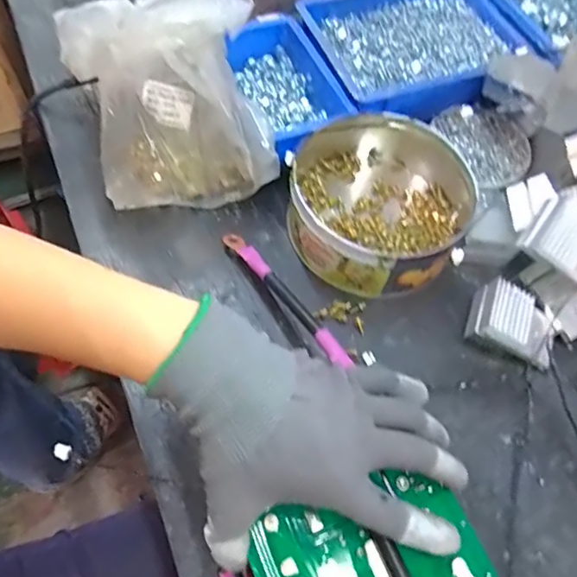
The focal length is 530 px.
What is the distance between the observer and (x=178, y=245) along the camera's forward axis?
18.93 inches

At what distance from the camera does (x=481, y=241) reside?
1.474ft

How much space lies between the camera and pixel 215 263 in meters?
0.461

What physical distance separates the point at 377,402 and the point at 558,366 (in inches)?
8.20

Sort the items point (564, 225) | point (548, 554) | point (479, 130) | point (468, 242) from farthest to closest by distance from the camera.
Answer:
point (479, 130) > point (468, 242) > point (564, 225) > point (548, 554)

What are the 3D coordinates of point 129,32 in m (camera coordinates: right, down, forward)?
(-0.104, -0.168, 0.358)

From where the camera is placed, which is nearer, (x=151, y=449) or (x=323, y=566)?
(x=323, y=566)

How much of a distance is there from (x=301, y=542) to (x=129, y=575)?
25.6cm

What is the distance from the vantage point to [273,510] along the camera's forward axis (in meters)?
0.293

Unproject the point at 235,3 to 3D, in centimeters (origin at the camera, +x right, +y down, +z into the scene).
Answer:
(-3.9, -20.8, 39.9)

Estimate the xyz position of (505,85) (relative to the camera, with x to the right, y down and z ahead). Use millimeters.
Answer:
(193, -179, 478)

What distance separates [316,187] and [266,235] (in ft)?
0.220

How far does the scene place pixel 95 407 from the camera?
3.574ft

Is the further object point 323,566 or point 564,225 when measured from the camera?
point 564,225

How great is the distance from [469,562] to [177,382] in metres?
0.188

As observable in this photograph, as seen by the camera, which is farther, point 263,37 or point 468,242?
point 263,37

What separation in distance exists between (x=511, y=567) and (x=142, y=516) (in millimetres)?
328

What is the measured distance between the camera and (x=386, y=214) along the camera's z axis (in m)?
0.481

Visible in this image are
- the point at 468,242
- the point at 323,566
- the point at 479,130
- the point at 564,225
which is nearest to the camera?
the point at 323,566

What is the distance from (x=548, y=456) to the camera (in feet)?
1.276

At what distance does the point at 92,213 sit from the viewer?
19.62 inches

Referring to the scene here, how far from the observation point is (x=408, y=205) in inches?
19.22

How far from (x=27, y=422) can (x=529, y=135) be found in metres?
0.710
